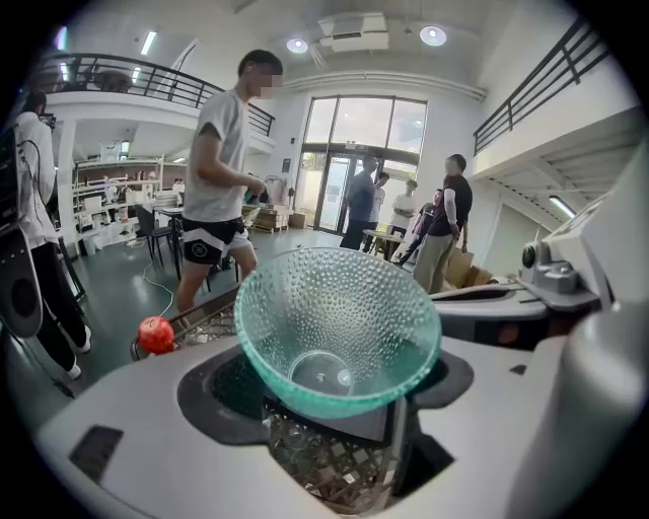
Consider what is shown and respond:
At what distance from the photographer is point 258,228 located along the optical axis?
11.765 feet

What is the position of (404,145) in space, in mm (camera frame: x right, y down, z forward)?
(2049, -3007, 3239)

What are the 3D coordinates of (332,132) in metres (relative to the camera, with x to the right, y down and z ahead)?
(0.165, -3.672, 3.680)

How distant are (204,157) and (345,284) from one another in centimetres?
68.9

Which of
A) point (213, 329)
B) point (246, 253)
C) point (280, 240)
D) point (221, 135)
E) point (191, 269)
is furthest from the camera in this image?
point (280, 240)

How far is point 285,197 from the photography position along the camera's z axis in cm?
420.8

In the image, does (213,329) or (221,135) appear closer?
(213,329)

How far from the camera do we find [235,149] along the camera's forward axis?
20.64 inches

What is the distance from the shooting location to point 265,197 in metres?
4.288

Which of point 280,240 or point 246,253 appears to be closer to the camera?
point 246,253

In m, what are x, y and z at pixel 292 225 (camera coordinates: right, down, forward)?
(-0.993, -0.987, 4.375)

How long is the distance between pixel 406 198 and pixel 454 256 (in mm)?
2072

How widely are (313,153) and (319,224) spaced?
2.190 metres

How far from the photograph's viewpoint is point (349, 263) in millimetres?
91

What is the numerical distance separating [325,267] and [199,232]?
0.747 m

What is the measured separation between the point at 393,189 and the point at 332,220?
6.258ft

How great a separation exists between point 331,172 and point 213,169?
424.7cm

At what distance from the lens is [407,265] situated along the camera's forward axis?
10.510 ft

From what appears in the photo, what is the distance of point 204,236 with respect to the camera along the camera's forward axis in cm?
58.3

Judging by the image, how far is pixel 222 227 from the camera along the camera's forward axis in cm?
63.7

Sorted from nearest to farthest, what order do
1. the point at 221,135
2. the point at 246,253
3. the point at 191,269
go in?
the point at 221,135 → the point at 191,269 → the point at 246,253

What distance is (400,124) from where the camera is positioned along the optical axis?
121.82 inches
